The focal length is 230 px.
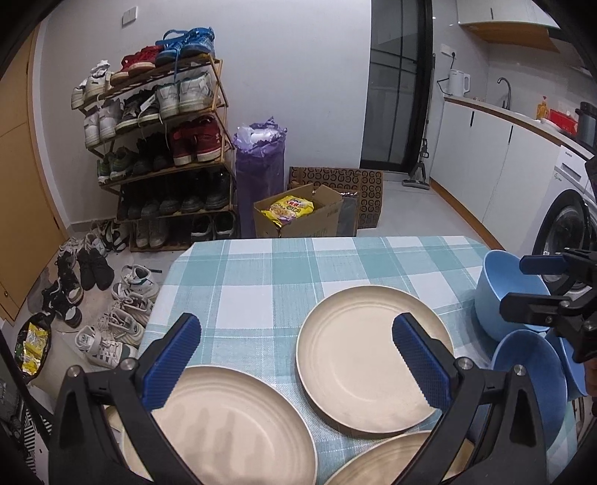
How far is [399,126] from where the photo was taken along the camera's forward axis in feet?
5.109

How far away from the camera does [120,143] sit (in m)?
0.820

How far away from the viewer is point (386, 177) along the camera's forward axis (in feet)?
5.962

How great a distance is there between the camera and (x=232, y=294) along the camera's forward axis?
0.321 meters

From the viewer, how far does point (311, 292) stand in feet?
1.078

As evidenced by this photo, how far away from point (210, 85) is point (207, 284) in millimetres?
771

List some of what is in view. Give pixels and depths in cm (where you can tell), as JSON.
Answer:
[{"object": "light blue bowl", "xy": [490, 306], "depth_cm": 21.5}, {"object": "washing machine", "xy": [567, 231]}, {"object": "purple bag", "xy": [261, 179], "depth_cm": 80.1}, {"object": "teal checked tablecloth", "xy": [261, 284], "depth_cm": 33.9}, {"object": "darker blue bowl", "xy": [547, 385]}, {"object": "cardboard box", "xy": [299, 216], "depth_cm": 78.6}]

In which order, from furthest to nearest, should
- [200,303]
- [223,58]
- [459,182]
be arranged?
[459,182]
[223,58]
[200,303]

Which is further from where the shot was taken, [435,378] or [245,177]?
[245,177]

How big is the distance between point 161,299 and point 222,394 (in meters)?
0.180

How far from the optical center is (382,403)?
0.651 ft

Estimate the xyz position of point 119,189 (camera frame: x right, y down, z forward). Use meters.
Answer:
(-0.968, -0.320, 0.943)

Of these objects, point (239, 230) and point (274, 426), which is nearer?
point (274, 426)

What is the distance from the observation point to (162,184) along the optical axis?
0.942m

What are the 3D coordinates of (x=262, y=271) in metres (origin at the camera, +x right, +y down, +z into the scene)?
(-0.054, 0.037, 0.359)

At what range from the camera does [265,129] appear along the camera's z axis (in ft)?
2.607

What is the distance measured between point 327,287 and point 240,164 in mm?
621

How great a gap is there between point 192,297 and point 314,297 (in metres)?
0.180
